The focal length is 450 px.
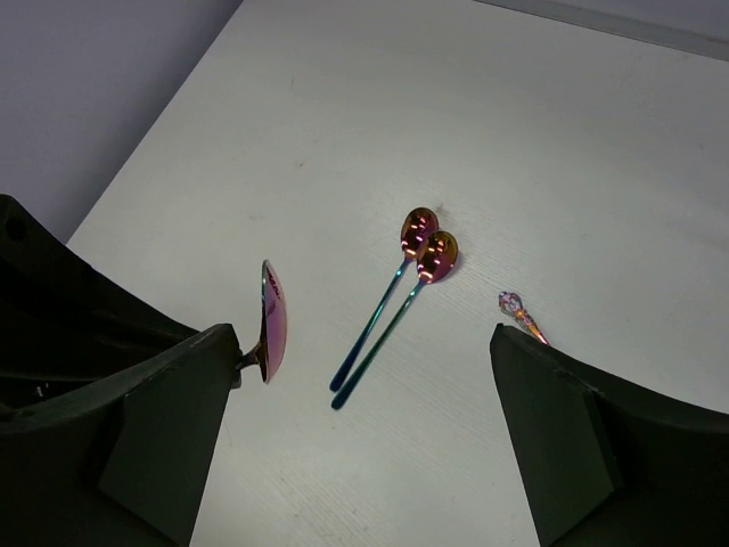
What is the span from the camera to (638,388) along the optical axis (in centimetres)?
9.0

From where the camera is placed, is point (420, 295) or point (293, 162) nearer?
point (420, 295)

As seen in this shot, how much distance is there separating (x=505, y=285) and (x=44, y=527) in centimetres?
40.8

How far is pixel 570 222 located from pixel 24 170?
707 mm

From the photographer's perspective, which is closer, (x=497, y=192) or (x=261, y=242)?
(x=497, y=192)

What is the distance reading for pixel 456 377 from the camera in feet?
1.37

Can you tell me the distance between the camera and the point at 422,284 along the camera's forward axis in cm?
45.6

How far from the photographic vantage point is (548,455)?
3.98 inches

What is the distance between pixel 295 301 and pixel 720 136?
0.44 meters

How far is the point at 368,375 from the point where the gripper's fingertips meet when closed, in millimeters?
311

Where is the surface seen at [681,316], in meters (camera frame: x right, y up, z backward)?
(0.268, -0.037, -0.370)

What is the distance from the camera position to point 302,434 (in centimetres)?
45.3

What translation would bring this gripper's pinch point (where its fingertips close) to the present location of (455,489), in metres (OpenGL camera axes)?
(0.082, -0.169, -0.240)

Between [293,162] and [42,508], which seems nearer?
[42,508]

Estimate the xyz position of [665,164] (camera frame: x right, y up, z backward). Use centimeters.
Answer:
(28.2, 9.9, -41.0)

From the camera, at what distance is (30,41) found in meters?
0.56

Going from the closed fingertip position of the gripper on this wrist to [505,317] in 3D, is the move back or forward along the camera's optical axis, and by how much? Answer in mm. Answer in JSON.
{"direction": "forward", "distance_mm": 270}

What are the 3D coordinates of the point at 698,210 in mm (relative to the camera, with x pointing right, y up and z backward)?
(297, 54, -389)

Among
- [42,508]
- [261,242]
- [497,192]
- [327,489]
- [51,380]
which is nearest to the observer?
[42,508]

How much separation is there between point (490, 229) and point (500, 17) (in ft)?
0.88

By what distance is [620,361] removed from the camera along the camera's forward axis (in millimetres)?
375

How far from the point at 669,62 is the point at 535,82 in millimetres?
123

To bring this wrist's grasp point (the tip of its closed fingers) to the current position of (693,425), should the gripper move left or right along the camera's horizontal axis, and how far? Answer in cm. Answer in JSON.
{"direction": "right", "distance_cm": 4.7}

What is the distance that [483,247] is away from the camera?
1.465ft

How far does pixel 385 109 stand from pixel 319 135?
8.8cm

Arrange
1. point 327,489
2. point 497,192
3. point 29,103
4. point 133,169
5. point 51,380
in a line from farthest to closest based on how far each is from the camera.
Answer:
1. point 133,169
2. point 29,103
3. point 497,192
4. point 327,489
5. point 51,380

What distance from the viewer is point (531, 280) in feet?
1.38
